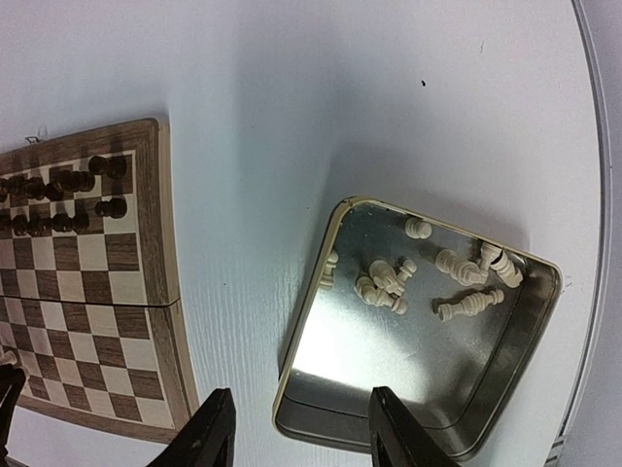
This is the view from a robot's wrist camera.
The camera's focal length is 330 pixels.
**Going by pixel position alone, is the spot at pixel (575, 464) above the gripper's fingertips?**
No

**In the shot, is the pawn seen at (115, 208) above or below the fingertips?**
Above

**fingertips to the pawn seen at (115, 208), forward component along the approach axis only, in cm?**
Approximately 14.4 centimeters

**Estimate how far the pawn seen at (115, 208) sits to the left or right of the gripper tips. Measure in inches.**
5.3 inches to the left

